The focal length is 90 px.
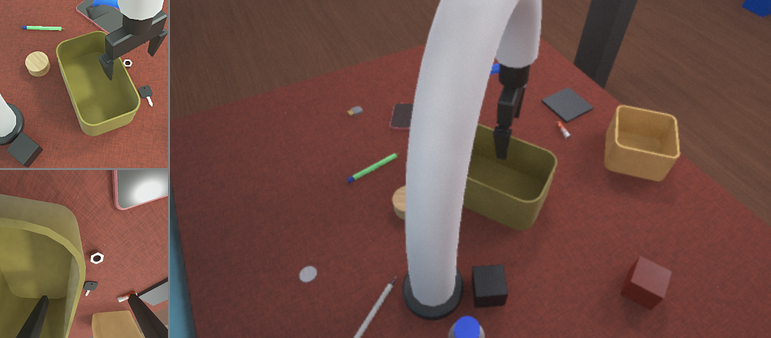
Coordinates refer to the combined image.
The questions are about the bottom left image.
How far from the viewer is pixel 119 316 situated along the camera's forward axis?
10.13 inches

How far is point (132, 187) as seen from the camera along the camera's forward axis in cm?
9.0

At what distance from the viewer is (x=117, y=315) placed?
0.854 feet

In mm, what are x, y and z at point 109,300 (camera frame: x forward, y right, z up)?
(230, 66, -123)

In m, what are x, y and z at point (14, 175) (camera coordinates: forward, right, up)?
(0.078, -0.068, 0.076)

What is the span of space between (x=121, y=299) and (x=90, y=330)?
9.92 inches

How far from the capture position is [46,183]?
85 mm

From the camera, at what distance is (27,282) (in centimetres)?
15.7

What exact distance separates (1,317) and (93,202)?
0.763ft

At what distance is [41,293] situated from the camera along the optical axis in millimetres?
180

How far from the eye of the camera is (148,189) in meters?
0.09

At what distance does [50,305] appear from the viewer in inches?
7.18

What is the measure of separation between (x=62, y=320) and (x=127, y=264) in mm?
158

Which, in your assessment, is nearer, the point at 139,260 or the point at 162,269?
the point at 139,260

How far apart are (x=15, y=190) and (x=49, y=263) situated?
9.8 centimetres

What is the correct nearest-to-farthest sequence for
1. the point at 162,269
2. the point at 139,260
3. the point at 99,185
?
the point at 99,185 < the point at 139,260 < the point at 162,269
